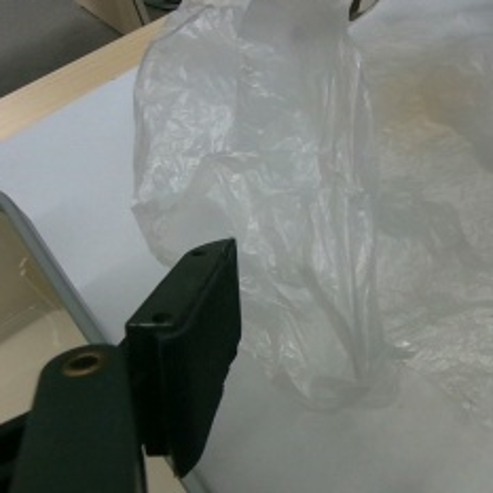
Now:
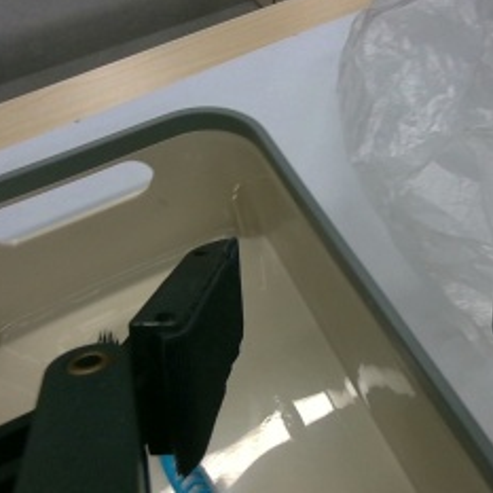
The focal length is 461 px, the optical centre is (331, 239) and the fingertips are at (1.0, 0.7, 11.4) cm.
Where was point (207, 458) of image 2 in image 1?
out of view
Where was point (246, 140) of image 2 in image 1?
[2, 214]
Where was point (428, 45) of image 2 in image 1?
[201, 70]
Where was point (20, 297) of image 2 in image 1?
out of view
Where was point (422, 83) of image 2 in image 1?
[200, 110]
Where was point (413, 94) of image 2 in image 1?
[193, 122]
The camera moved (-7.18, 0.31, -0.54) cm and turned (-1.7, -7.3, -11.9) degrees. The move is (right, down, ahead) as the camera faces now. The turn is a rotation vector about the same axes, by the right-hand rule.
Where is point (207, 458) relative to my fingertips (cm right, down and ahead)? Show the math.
In image 1: out of view, so can't triangulate
Depth ≈ 21.3 cm
Right of the camera = (x - centre x) × depth / focal length = (207 - 331) × 21.3 / 461 = -5.7 cm
Down from the camera = (y - centre y) × depth / focal length = (458 - 239) × 21.3 / 461 = 10.1 cm
Offset = (right, down, depth) - fingertips = (-5.7, 10.1, 21.3) - (1.0, 0.7, 11.4) = (-6.7, 9.4, 9.9) cm
Between the fingers? no
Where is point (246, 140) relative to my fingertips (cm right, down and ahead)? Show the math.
In image 1: (2, 214)
Lens distortion: small
Corrected for the turn = (2, 214) rotated by (1.7, 7.3, 11.9) degrees = (95, 146)
Parallax in x = 95 - 246 = -151 px
Pixels from centre = 95 - 331 = -236 px
Depth = (focal length × move right - pixels from centre × move ahead) / parallax = (461 × (-7.18) - (-236) × (-0.54)) / (-151) = (-3309.98 - 127.44) / (-151) = -3437.42 / (-151) = 22.8 cm
Right of the camera = (x - centre x) × depth / focal length = (246 - 331) × 22.8 / 461 = -4.2 cm
Down from the camera = (y - centre y) × depth / focal length = (140 - 239) × 22.8 / 461 = -4.9 cm
Offset = (right, down, depth) - fingertips = (-4.2, -4.9, 22.8) - (1.0, 0.7, 11.4) = (-5.2, -5.6, 11.4) cm
Between the fingers? no
